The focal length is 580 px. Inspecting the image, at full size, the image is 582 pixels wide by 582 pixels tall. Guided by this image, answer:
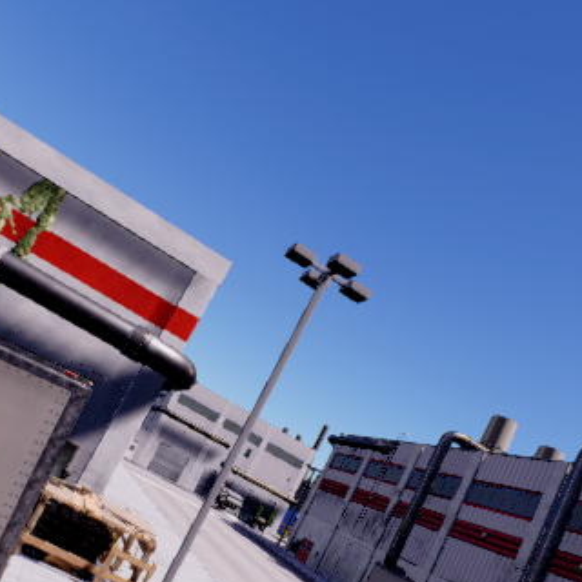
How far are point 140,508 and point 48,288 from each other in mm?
18857

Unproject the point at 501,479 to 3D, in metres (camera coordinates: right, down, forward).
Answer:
(15.02, 13.72, 41.68)

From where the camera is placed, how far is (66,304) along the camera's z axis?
18.5 metres

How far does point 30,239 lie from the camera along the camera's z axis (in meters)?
19.7

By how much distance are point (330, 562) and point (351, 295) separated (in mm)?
45511

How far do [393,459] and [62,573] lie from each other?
46.2 metres

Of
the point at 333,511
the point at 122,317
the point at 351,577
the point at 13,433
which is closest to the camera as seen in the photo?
the point at 13,433

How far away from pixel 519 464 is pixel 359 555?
1764 cm

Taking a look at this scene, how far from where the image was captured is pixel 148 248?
2124 centimetres

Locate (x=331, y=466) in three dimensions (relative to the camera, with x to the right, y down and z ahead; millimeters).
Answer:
(4590, 20270, 64909)

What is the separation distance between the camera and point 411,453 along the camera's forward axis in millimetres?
53038

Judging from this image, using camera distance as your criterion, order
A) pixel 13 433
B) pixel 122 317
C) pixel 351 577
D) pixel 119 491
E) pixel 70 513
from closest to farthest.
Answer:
pixel 13 433
pixel 70 513
pixel 122 317
pixel 119 491
pixel 351 577

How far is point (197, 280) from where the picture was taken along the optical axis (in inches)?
845

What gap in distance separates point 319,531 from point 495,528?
24.1 metres

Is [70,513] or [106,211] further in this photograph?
[106,211]

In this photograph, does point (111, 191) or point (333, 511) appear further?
point (333, 511)

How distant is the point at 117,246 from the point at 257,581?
20.1 m

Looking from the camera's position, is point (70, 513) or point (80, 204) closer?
point (70, 513)

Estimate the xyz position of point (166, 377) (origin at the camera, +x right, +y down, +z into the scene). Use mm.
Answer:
(-4387, 3064, 19800)

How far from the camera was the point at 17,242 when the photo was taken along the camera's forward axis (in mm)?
19615

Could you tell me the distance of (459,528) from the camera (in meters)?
42.0

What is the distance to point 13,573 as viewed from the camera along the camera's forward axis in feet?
35.4

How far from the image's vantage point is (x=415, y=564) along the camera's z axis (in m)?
43.0
